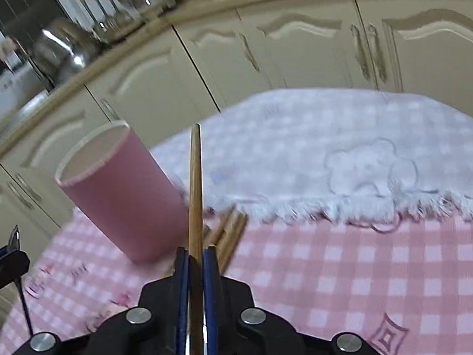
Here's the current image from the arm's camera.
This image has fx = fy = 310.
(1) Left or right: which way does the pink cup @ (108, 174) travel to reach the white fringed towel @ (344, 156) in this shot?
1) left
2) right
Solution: 2
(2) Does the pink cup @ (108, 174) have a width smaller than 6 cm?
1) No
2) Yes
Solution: 1
